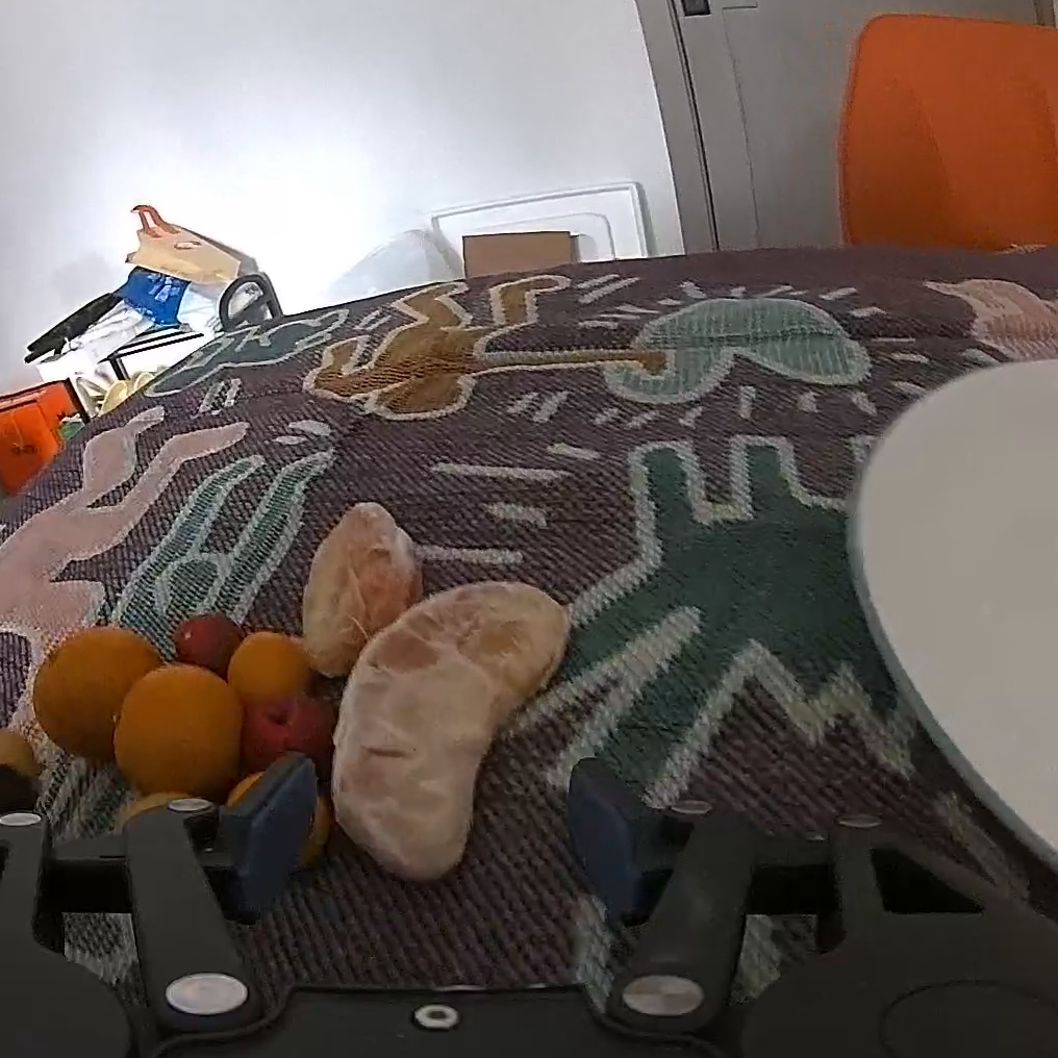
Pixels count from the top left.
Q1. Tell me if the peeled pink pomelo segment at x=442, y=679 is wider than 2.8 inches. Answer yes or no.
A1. No.

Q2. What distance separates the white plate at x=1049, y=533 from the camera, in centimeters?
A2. Roughly 16.8 centimeters.

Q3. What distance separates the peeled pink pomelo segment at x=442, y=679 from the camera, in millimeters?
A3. Roughly 190 millimeters.

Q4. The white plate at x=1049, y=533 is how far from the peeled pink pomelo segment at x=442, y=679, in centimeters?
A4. 17.6 centimeters or so.

